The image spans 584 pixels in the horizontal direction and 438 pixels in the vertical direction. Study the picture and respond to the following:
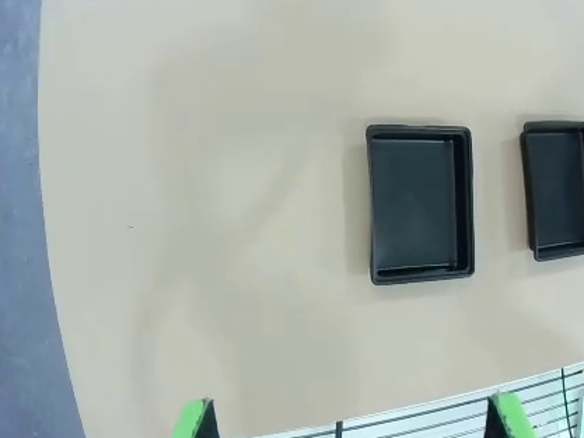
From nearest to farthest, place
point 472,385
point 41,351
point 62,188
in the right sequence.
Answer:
point 62,188, point 472,385, point 41,351

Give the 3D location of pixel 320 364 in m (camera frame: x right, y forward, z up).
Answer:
(0.033, 0.610, -0.181)

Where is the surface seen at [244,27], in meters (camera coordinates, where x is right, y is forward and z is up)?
(-0.061, 0.582, 0.232)

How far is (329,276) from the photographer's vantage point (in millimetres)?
608

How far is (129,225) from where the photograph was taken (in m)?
0.571

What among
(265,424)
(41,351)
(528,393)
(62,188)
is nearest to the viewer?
(62,188)

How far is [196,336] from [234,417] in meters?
0.115

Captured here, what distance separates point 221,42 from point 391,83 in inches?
8.46

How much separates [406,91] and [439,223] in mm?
174

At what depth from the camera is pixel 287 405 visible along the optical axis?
1.988ft

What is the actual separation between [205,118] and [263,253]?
174mm

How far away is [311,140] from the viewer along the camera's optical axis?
59.9 cm

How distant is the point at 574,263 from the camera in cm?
66.3

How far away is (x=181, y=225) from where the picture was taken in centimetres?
58.0

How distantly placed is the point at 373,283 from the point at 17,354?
1291mm

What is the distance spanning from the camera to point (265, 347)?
1.966ft

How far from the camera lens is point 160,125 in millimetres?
572

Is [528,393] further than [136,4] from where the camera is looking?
Yes

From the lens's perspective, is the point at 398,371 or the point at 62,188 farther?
the point at 398,371

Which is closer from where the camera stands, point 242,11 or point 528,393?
point 242,11

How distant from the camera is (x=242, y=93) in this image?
58.5 cm

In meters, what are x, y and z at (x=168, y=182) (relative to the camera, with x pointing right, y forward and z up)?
(-0.144, 0.576, 0.043)

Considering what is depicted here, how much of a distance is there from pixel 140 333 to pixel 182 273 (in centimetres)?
9.0
